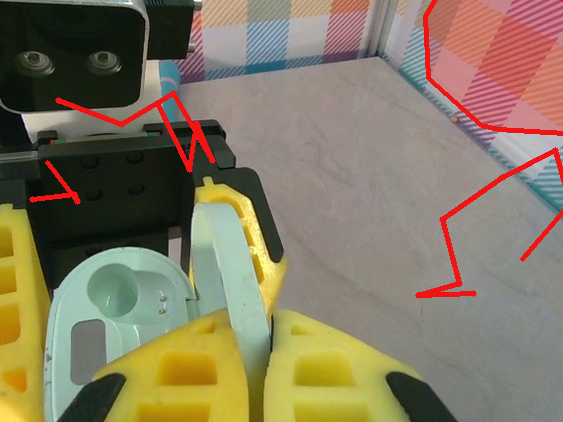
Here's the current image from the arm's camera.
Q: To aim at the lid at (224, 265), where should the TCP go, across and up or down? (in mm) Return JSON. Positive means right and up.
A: {"right_mm": -7, "up_mm": 20}
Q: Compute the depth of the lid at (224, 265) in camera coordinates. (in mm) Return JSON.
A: {"answer_mm": 84}
